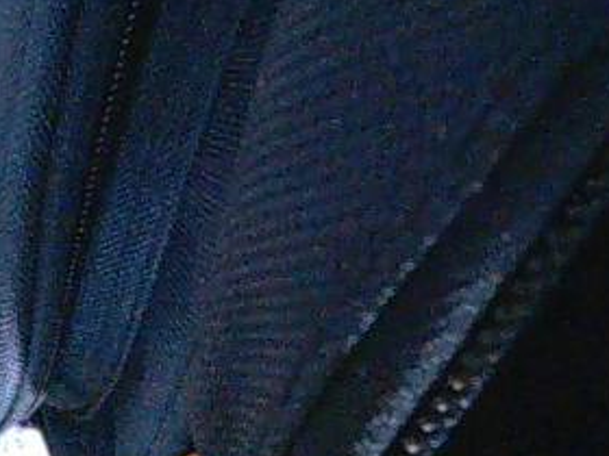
Question: Tell me the distance between the camera and the spot at <272, 268>. Use centimetres. Digits only.
Answer: 6.2

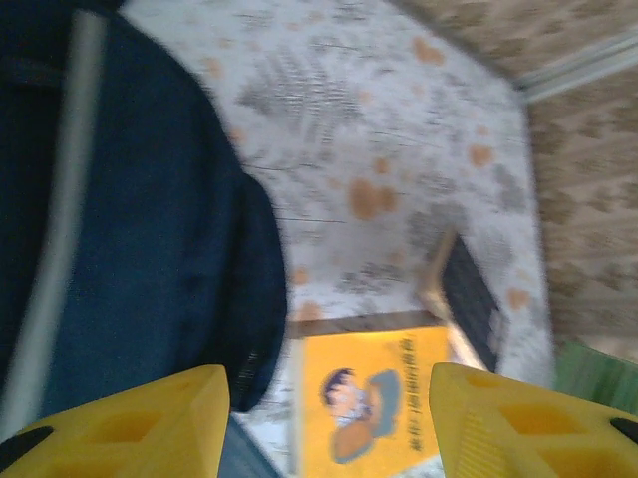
Question: Tell me the distance between the camera and the spot at <440, 415>. Use centimetres. Digits only.
Answer: 8.7

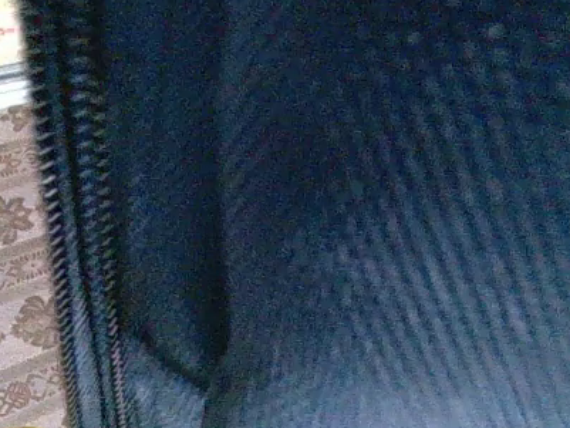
Question: Tell me the distance between the camera and the spot at <29, 253>. Use centimetres. Digits only.
Answer: 67.7

